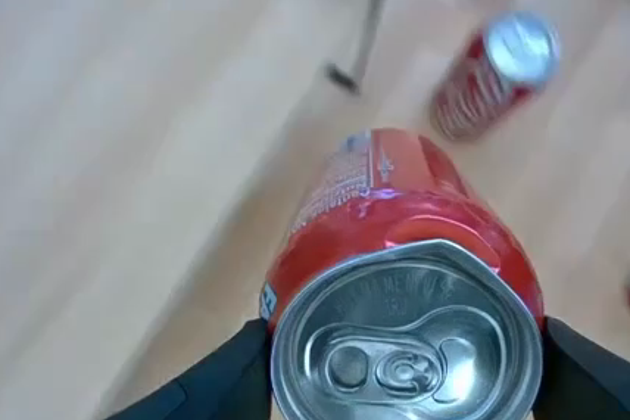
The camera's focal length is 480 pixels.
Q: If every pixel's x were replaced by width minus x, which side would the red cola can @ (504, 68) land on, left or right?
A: left
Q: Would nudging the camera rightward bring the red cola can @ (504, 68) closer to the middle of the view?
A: yes
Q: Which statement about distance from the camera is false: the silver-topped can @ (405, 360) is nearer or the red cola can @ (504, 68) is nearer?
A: the red cola can is nearer
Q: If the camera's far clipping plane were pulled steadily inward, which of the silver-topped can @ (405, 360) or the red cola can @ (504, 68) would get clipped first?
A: the red cola can
